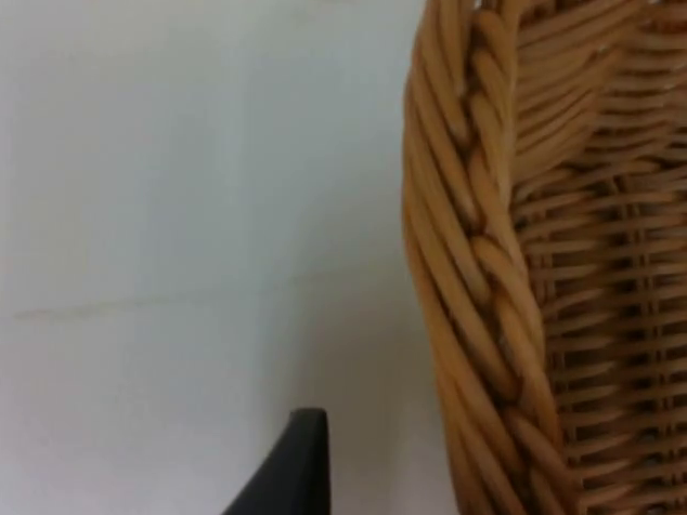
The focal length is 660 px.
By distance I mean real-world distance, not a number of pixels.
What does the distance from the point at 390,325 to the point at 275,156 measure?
48 mm

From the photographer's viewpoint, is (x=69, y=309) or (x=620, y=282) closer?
(x=69, y=309)

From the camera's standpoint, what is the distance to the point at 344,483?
0.483ft

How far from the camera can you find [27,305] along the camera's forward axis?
141 mm

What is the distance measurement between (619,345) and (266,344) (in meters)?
0.088

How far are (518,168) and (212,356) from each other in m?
0.086

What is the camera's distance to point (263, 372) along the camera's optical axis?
0.482 ft

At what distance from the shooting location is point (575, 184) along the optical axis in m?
0.171

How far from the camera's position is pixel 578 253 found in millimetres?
169

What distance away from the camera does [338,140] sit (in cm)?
16.1

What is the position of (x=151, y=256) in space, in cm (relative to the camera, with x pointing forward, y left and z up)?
(14.7, 4.2, 0.0)

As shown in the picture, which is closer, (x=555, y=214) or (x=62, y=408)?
(x=62, y=408)

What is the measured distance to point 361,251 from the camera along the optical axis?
15.7 centimetres

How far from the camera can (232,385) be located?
0.145 m

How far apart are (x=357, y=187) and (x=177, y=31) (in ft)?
0.184

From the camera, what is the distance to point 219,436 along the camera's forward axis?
143mm

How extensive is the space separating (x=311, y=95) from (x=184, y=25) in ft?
0.111

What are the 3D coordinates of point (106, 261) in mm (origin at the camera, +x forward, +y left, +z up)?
(146, 51, -1)

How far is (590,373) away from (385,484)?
0.058m

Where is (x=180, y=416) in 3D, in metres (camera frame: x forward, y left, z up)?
(0.142, 0.035, -0.034)
